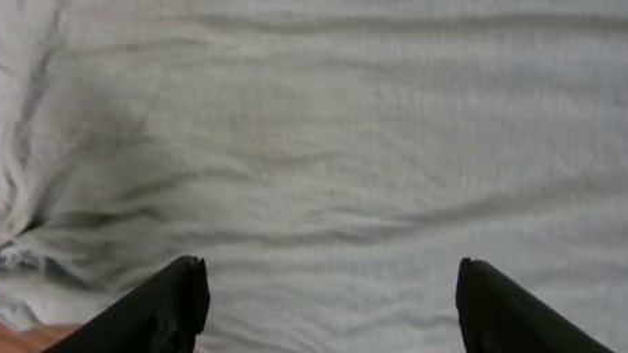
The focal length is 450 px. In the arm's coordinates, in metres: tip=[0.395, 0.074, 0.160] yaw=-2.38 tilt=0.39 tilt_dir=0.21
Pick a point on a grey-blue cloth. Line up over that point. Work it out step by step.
Grey-blue cloth: pixel (328, 76)
Going straight down, the gripper lands at: (434, 113)
Gap right in the picture ≈ -0.064 m
Gap up in the picture ≈ 0.017 m
Picture right, in the arm's axes = (cos(yaw), sin(yaw)) = (cos(-2.38), sin(-2.38)) = (-0.724, -0.690)
Picture up, in the arm's axes = (-sin(yaw), cos(yaw)) = (0.690, -0.724)
Move = gap right × picture right + gap up × picture up = -0.064 × (-0.724, -0.690) + 0.017 × (0.690, -0.724) = (0.058, 0.032) m
New position = tip + move = (0.395, 0.074) + (0.058, 0.032) = (0.453, 0.106) m
Distance to move = √(0.058² + 0.032²) = 0.066 m
Lined up already (within 0.02 m)? 0.066 ≥ 0.02, so no
